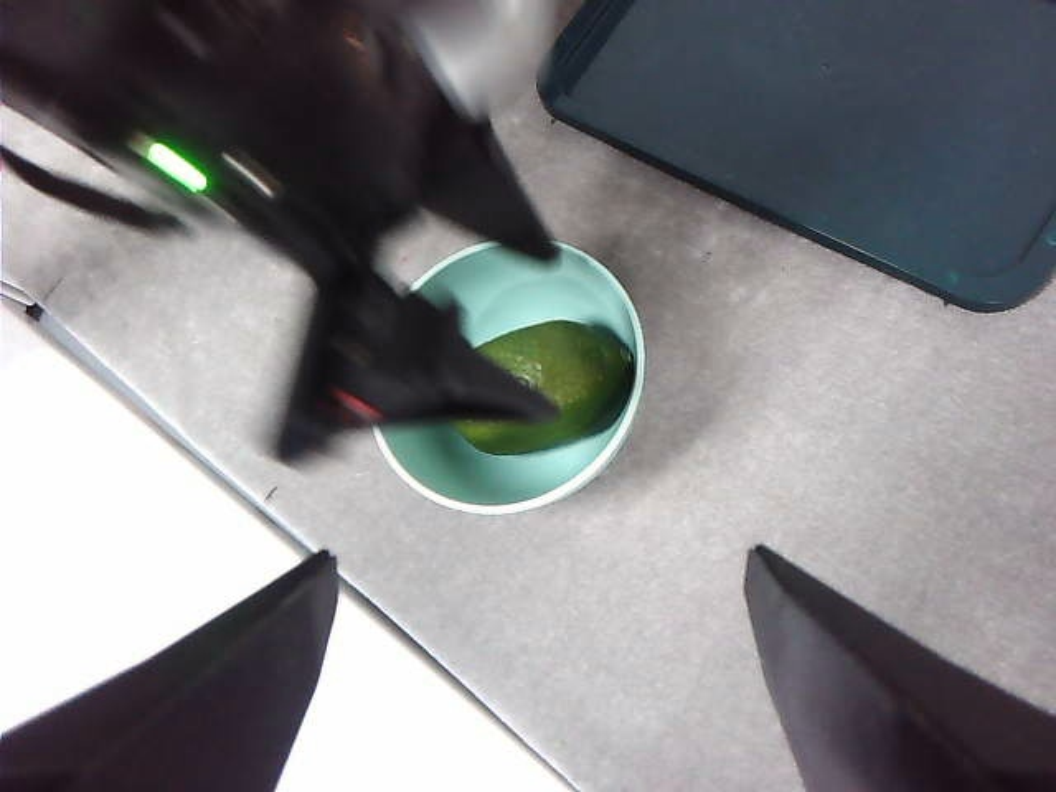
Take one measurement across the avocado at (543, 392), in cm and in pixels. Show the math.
Real size: about 5.4 cm
Edge pixels: (526, 327), (558, 447)
Apparent size = sqrt((558 - 526)^2 + (447 - 327)^2) = 124 px
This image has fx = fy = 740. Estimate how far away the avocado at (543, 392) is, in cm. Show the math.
Depth = focal length * real size / apparent size = 740 * 5.4 / 124 = 32.2 cm
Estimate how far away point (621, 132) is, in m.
0.379
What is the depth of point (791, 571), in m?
0.110
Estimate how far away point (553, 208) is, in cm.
38.6
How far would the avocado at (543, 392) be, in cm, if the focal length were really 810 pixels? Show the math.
Depth = focal length * real size / apparent size = 810 * 5.4 / 124 = 35.3 cm
